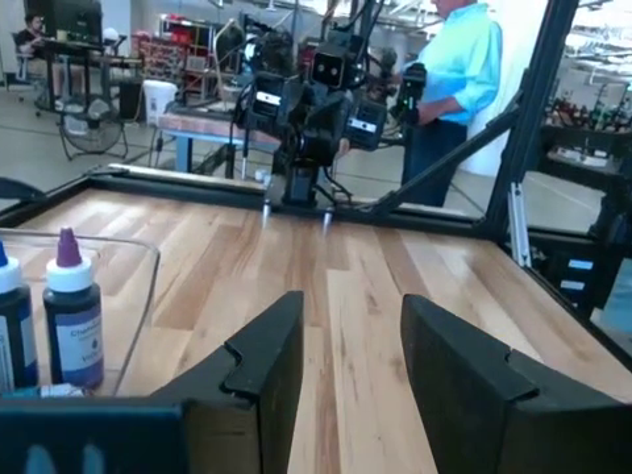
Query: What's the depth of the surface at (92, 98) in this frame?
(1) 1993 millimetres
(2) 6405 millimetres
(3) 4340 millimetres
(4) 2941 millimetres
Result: (3)
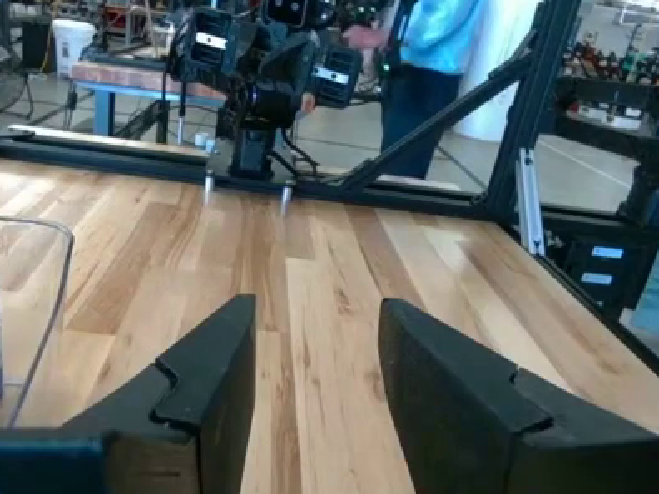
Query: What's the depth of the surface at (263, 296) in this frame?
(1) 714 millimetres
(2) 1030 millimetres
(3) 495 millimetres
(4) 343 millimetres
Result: (3)
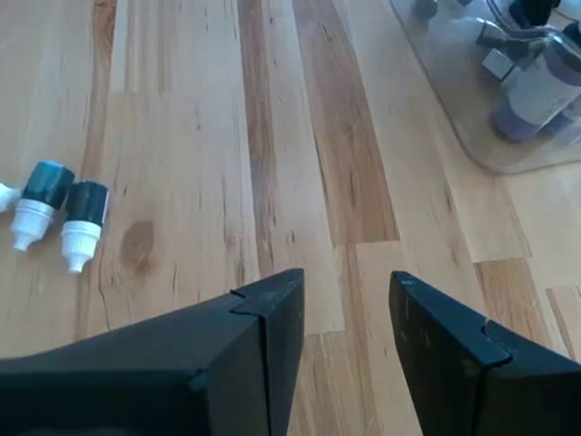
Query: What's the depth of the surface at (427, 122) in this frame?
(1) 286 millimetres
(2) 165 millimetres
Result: (1)
